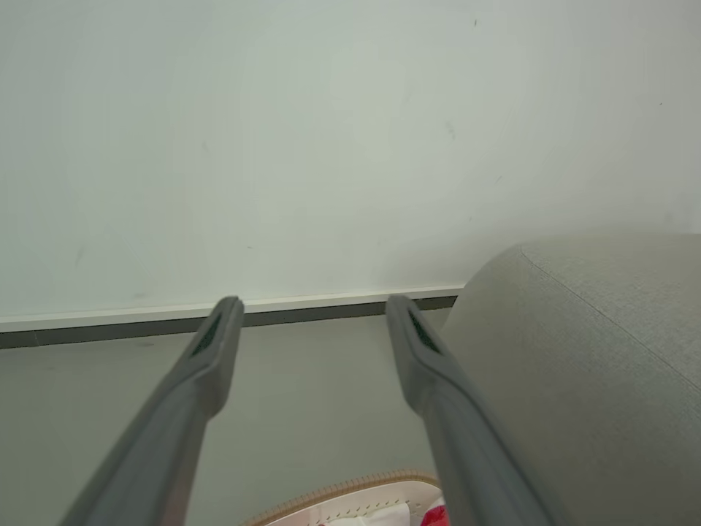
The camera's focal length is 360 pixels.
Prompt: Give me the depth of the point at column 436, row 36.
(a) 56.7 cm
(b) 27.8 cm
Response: (a)

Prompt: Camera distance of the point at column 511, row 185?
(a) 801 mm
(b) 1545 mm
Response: (a)

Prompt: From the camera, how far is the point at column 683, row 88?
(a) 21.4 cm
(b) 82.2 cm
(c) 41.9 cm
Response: (b)

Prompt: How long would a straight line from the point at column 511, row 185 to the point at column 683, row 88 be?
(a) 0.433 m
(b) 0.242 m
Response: (a)

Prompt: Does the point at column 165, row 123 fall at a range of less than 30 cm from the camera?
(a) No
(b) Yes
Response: (a)

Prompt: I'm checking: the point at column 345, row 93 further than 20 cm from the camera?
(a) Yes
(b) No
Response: (a)

